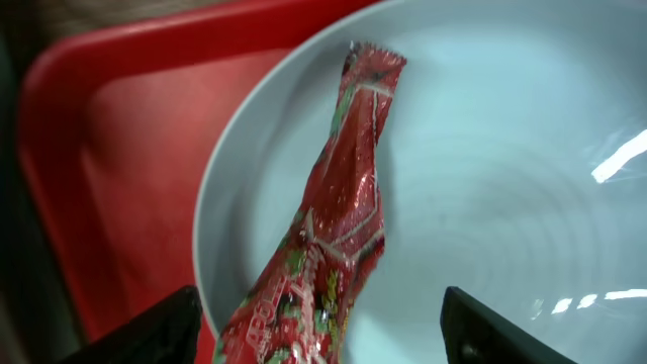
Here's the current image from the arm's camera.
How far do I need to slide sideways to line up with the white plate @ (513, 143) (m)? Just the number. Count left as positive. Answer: -0.066
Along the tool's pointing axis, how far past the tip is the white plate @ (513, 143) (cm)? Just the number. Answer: 3.5
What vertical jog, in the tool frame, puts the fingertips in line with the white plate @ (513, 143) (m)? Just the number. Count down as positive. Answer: -0.037
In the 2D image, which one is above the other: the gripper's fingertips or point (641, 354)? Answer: the gripper's fingertips
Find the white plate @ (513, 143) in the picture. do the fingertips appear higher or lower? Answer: lower
